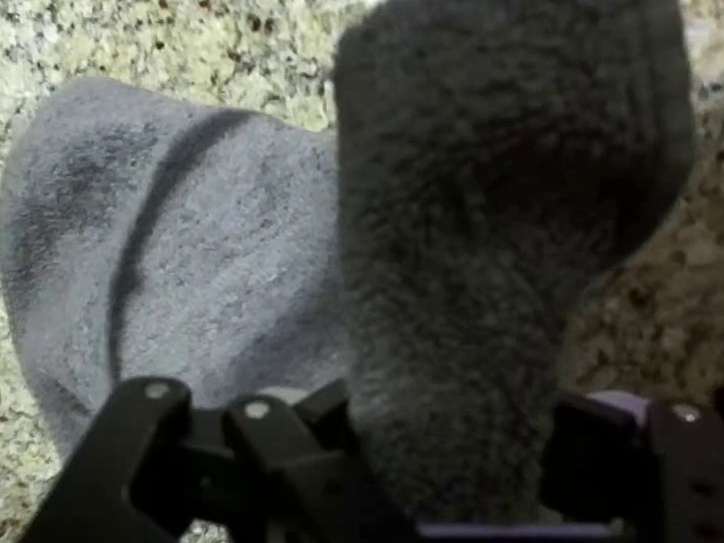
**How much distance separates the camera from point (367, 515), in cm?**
9.2cm.

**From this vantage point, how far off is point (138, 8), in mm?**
370mm.

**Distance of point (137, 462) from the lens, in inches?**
4.0in.

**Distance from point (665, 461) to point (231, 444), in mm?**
64mm.

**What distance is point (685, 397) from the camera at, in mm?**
373mm.

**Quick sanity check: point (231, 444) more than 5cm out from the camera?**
Yes.

